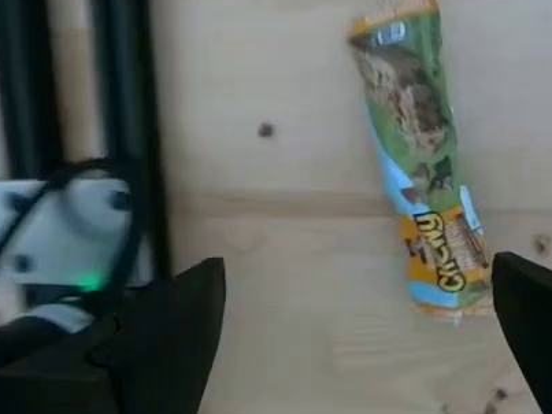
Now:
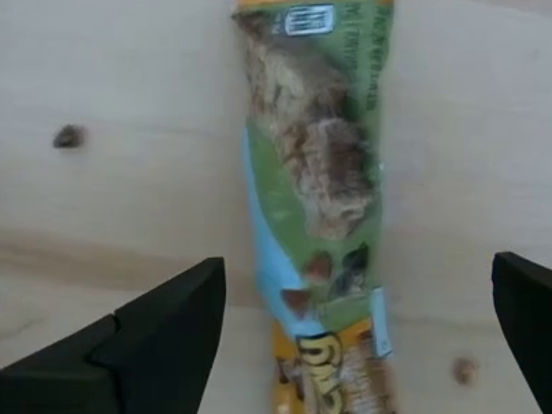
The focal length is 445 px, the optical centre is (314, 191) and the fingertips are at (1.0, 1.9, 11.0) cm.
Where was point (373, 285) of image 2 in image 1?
[459, 183]
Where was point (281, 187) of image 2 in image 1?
[391, 130]
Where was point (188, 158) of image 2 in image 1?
[333, 129]
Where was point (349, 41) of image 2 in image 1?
[417, 39]
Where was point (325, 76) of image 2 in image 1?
[405, 61]
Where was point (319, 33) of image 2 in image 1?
[399, 39]
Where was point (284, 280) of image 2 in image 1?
[401, 183]
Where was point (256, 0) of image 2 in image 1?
[359, 29]
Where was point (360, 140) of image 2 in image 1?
[434, 94]
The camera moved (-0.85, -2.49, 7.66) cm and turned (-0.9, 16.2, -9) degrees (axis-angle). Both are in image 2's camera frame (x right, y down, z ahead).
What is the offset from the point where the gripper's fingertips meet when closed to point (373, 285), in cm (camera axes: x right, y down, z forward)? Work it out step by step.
Same point in image 1: (459, 183)
Lens distortion: small
With the camera's turn undone = (459, 183) rotated by (0.9, -16.2, 9) degrees = (329, 189)
Shift in y = 189 - 285 = -96 px
Pixels from centre = 189 - 191 = -2 px
Depth = (focal length * move down - pixels from centre * move ahead) / shift = (445 * (-2.49) - (-2) * 7.66) / (-96) = (-1108.05 - (-15.32)) / (-96) = -1092.73 / (-96) = 11.4 cm
Right of the camera = (x - centre x) * depth / focal length = (373 - 314) * 11.4 / 445 = 1.5 cm
Down from the camera = (y - centre y) * depth / focal length = (285 - 191) * 11.4 / 445 = 2.4 cm
Offset = (right, down, depth) - fingertips = (1.5, 2.4, 11.4) - (1.0, 1.9, 11.0) = (0.5, 0.5, 0.4) cm
Would closing now pinch that exact spot? yes
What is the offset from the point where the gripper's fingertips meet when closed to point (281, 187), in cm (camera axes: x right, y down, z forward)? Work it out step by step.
Same point in image 1: (391, 130)
Lens distortion: small
With the camera's turn undone = (391, 130) rotated by (0.9, -16.2, 9) degrees = (274, 126)
Shift in y = 126 - 187 = -61 px
Pixels from centre = 126 - 191 = -65 px
Depth = (focal length * move down - pixels from centre * move ahead) / shift = (445 * (-2.49) - (-65) * 7.66) / (-61) = (-1108.05 - (-497.9)) / (-61) = -610.15 / (-61) = 10.0 cm
Right of the camera = (x - centre x) * depth / focal length = (281 - 314) * 10.0 / 445 = -0.7 cm
Down from the camera = (y - centre y) * depth / focal length = (187 - 191) * 10.0 / 445 = -0.1 cm
Offset = (right, down, depth) - fingertips = (-0.7, -0.1, 10.0) - (1.0, 1.9, 11.0) = (-1.7, -2.0, -1.0) cm
Would closing now pinch that exact spot? no
